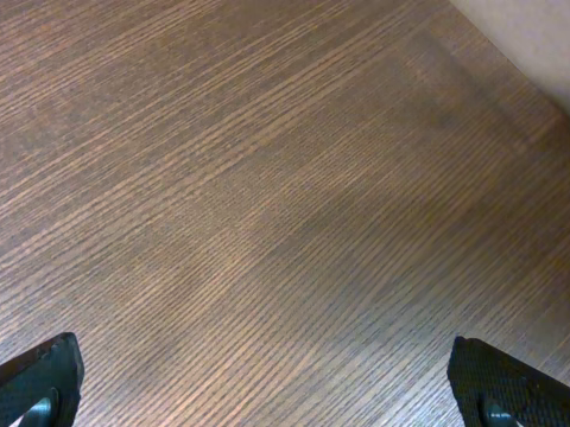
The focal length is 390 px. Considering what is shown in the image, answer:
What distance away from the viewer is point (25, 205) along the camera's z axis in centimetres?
19.0

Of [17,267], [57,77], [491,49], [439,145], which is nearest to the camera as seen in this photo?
[17,267]

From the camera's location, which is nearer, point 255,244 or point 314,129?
point 255,244

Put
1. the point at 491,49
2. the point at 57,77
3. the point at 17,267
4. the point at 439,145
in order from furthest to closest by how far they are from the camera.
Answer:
the point at 491,49
the point at 439,145
the point at 57,77
the point at 17,267

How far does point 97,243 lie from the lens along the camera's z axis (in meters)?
0.190

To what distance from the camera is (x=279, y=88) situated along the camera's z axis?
0.231 m

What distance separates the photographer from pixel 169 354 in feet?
0.598

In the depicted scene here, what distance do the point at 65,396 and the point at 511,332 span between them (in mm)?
216

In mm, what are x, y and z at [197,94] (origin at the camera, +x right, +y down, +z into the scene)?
(-51, -69, 222)

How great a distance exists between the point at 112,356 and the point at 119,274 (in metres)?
0.038

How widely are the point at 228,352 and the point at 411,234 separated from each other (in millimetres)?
118

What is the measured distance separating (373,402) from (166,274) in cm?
12.1

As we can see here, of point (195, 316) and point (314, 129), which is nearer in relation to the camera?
point (195, 316)

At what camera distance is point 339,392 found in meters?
0.190

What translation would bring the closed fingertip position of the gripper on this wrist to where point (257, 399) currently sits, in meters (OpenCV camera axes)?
(-0.011, 0.054, 0.088)

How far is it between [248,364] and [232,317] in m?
0.024

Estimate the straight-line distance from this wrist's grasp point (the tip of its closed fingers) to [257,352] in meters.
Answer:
0.100

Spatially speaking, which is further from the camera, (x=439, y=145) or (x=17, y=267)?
(x=439, y=145)

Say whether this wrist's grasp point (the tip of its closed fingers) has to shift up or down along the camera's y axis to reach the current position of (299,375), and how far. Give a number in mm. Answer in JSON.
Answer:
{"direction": "down", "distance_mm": 45}

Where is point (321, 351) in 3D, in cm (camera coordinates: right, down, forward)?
(1.8, 6.9, 19.4)

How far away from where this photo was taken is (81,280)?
0.185 meters

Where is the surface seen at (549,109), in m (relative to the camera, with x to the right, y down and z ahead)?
(0.176, -0.069, 0.259)

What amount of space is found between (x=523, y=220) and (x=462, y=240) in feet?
0.142

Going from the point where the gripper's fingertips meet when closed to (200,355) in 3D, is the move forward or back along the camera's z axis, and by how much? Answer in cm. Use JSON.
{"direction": "forward", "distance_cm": 8.9}

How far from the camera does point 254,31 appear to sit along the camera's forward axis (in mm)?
239

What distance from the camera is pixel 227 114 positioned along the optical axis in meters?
0.221

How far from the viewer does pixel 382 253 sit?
0.213 meters
